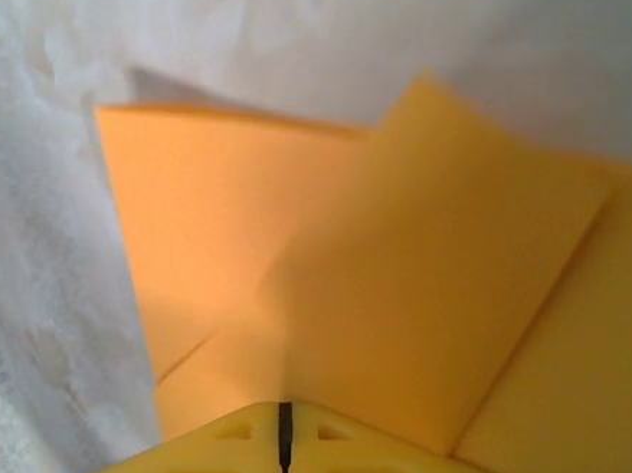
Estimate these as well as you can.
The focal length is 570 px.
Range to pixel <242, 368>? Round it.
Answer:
~0.10 meters
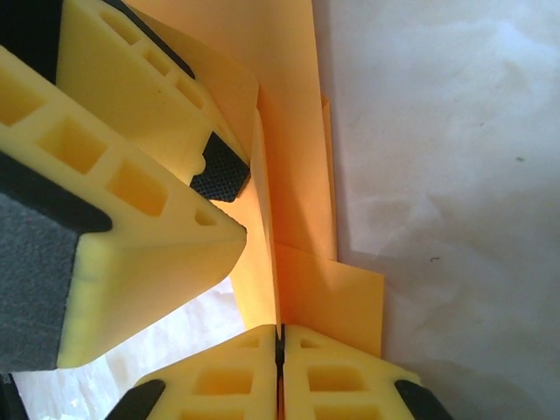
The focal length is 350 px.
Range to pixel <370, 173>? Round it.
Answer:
~0.08 meters
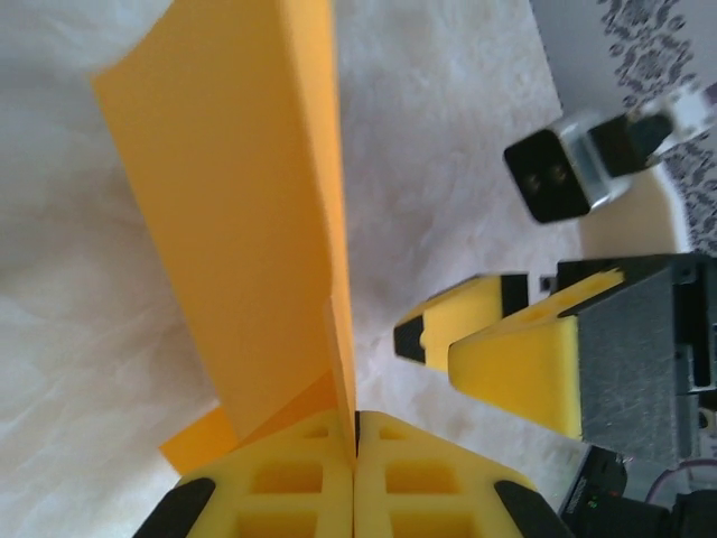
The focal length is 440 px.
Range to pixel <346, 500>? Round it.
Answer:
~0.06 meters
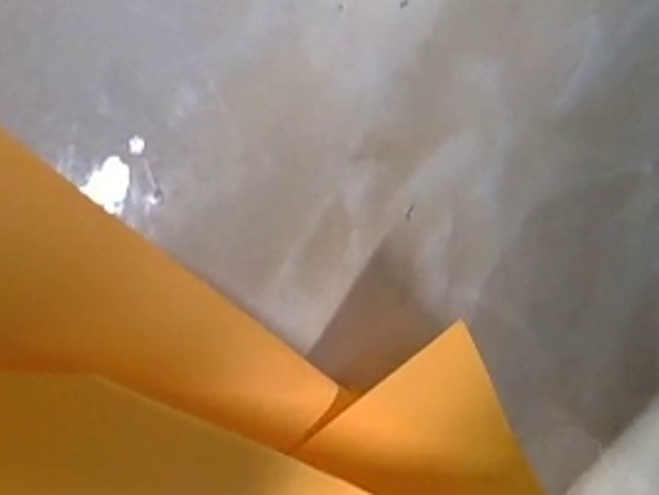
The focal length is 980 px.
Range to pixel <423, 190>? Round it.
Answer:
~0.12 meters
